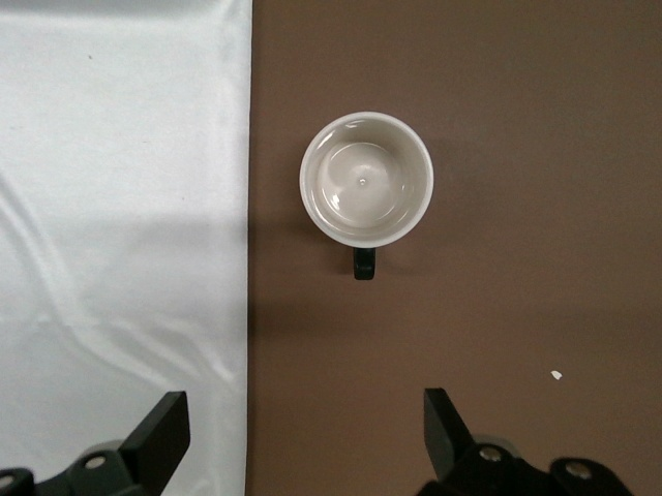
> What's the z-distance of the point at (x=532, y=284) from the camera, in m? No need to be exact. Number only.
0.37
> What's the depth to the small white crumb, in m? No need to be exact. Number only. (Use "None" if it's out of view.)
0.38
> the depth at the point at (x=206, y=344), in m? No need to be exact. Number only.
0.39
